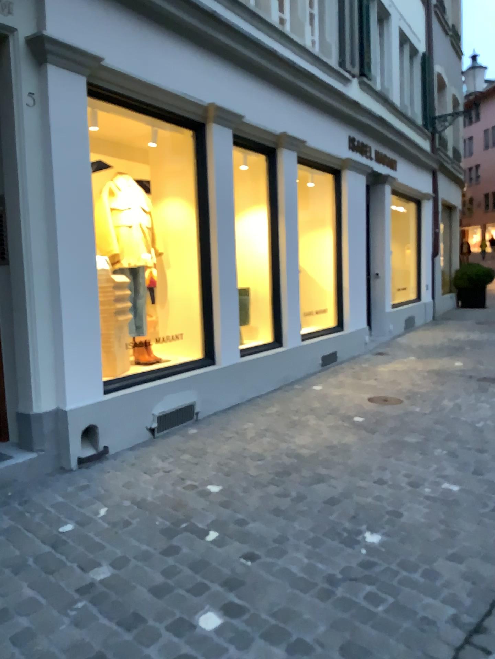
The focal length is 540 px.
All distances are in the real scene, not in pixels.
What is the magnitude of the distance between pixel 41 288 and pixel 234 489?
1751mm

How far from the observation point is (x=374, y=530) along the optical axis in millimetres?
2674

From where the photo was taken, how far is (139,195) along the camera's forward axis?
488 cm

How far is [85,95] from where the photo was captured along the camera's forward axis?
149 inches

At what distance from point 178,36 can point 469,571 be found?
14.1 ft

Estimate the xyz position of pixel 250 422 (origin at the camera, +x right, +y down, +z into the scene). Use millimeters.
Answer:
(31, 839, 4539)

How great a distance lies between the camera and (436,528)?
8.81ft

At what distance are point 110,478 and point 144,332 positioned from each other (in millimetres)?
1811

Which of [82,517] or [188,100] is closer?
[82,517]

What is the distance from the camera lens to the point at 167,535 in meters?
2.66

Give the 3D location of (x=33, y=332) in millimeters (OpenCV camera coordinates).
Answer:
(-1371, 63, 3484)

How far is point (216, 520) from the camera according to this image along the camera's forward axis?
9.25 ft

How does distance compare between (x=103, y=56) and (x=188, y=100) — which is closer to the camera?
(x=103, y=56)

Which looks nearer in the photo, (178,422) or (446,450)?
(446,450)

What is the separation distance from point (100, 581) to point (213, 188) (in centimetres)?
353

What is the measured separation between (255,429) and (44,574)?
2.19 metres

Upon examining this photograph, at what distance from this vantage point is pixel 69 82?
3.51m

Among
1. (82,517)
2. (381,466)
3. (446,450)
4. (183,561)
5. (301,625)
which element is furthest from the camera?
(446,450)

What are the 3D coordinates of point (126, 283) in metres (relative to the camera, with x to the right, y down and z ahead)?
(-1.04, -0.34, 4.70)

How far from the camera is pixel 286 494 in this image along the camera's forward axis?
3115 millimetres

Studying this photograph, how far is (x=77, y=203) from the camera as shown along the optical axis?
357 centimetres

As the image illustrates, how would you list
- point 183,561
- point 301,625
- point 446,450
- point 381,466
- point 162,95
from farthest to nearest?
point 162,95 → point 446,450 → point 381,466 → point 183,561 → point 301,625

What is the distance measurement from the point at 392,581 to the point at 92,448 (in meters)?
2.24
